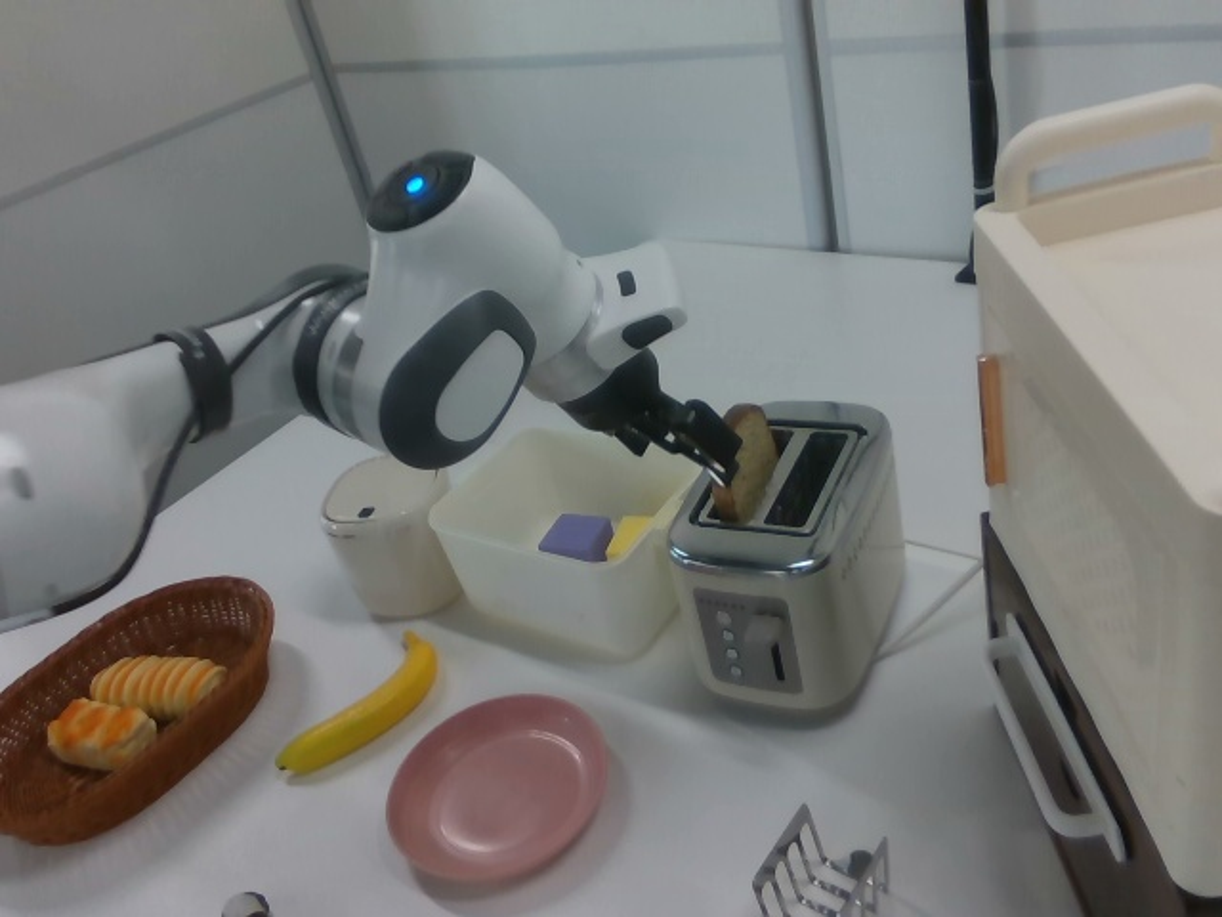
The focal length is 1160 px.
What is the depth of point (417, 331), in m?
0.651
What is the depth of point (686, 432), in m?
0.802
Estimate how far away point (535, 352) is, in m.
0.723
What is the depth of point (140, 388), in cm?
63.8
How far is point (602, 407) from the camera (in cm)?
78.9
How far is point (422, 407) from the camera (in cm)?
65.0
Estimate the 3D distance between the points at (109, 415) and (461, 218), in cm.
21.1
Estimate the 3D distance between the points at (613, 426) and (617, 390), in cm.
3.6
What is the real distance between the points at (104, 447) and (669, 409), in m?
0.394
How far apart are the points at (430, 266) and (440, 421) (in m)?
0.087
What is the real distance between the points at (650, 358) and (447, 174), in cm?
21.5
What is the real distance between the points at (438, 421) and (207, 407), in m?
0.143
